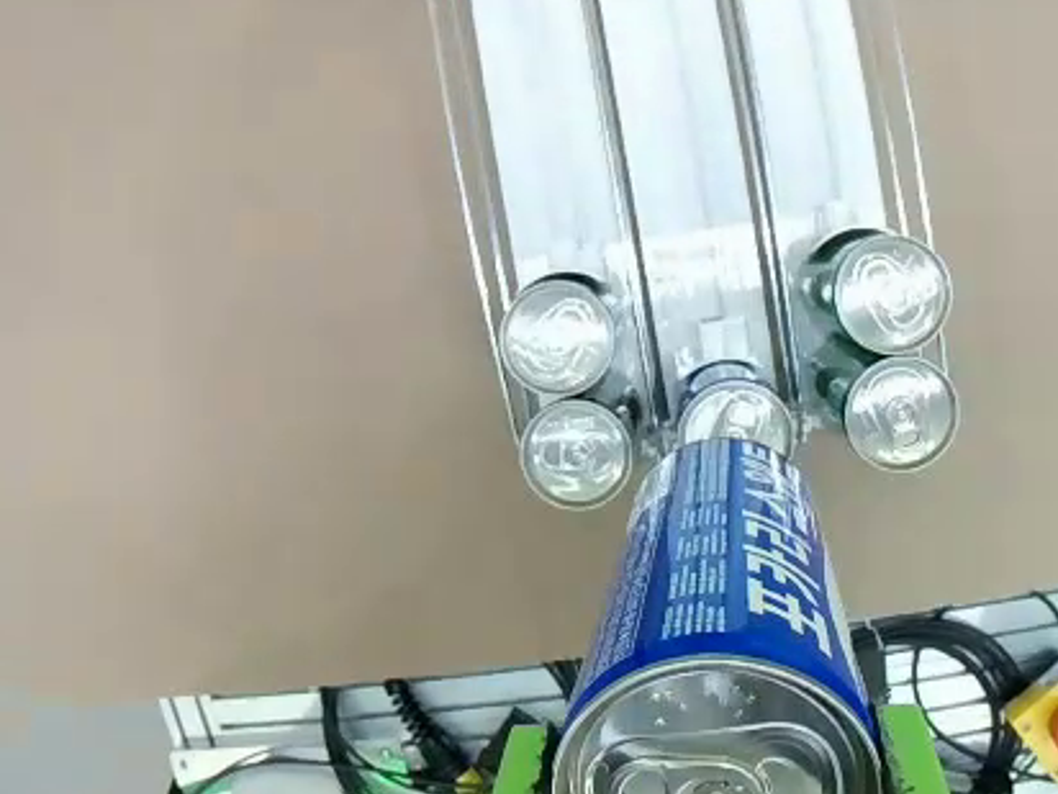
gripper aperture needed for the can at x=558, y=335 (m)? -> 0.051 metres
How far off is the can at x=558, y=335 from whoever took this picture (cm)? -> 41.1 centimetres
